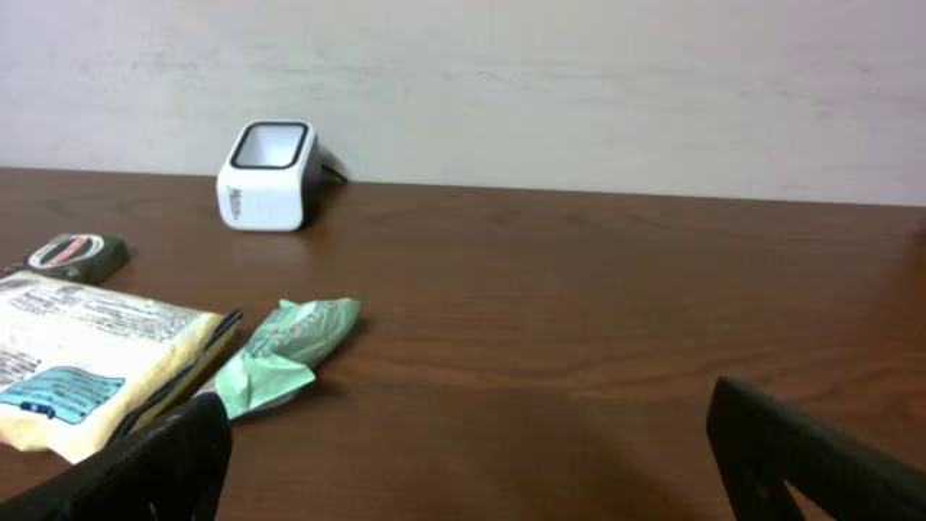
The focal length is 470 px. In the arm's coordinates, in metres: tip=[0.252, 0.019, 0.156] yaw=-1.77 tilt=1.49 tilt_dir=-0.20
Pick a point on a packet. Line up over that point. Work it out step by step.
Packet: pixel (265, 374)
Where the gripper would land: below the picture
Offset right in the picture ~ -0.109 m
Offset up in the picture ~ 0.133 m
Picture right, in the arm's axes = (cos(yaw), sin(yaw)) = (cos(-1.77), sin(-1.77)) = (-0.198, -0.980)
Picture up, in the arm's axes = (-sin(yaw), cos(yaw)) = (0.980, -0.198)
Move = offset right * picture right + offset up * picture up = -0.109 * (-0.198, -0.980) + 0.133 * (0.980, -0.198) = (0.152, 0.080) m
Goal = tip + move = (0.252, 0.019) + (0.152, 0.080) = (0.404, 0.099) m
Distance to move = sqrt(0.152**2 + 0.080**2) = 0.172 m
Lined up before the move (within 0.02 m)? 0.172 >= 0.02, so no
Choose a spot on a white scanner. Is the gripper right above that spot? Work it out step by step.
White scanner: pixel (268, 181)
Where the gripper would land: below the picture
Offset right in the picture ~ -0.191 m
Offset up in the picture ~ 0.375 m
Picture right, in the arm's axes = (cos(yaw), sin(yaw)) = (cos(-1.77), sin(-1.77)) = (-0.198, -0.980)
Picture up, in the arm's axes = (-sin(yaw), cos(yaw)) = (0.980, -0.198)
Move = offset right * picture right + offset up * picture up = -0.191 * (-0.198, -0.980) + 0.375 * (0.980, -0.198) = (0.405, 0.113) m
Goal = tip + move = (0.252, 0.019) + (0.405, 0.113) = (0.657, 0.132) m
Distance to move = sqrt(0.405**2 + 0.113**2) = 0.420 m
Lined up (within 0.02 m)? 0.420 >= 0.02, so no
